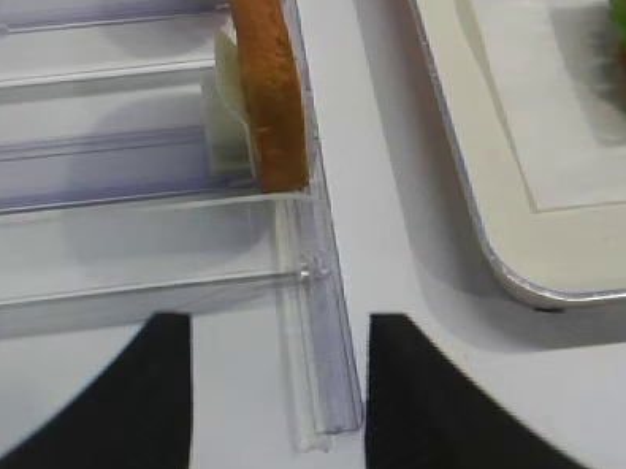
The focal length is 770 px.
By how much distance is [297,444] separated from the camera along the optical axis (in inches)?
11.04

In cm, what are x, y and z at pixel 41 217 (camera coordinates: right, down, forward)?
(-11.6, -0.7, 32.8)

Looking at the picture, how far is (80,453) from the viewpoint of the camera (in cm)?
7.7

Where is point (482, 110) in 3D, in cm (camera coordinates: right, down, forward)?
(7.7, -5.7, 35.5)

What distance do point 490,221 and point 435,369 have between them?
0.761 ft

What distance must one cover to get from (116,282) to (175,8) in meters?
0.158

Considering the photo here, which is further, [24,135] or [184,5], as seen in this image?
[184,5]

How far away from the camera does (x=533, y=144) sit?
34.4 cm

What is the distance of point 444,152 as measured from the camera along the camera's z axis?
0.345 metres

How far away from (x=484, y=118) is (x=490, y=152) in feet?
0.065

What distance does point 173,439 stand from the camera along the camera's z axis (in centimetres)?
10.4

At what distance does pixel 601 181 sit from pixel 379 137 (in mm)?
95

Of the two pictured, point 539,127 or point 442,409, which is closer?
point 442,409

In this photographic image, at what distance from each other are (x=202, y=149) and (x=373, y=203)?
3.19 inches

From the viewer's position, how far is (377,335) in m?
0.110

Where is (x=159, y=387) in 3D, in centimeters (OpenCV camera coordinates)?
(-1.8, 1.8, 9.3)

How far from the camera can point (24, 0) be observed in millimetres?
396

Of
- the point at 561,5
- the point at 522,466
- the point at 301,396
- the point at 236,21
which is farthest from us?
the point at 561,5

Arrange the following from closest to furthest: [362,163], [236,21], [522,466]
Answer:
[522,466]
[236,21]
[362,163]

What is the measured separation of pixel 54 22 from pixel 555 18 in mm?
251

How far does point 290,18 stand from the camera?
388mm

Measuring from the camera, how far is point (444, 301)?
0.308 meters

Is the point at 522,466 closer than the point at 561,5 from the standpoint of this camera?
Yes
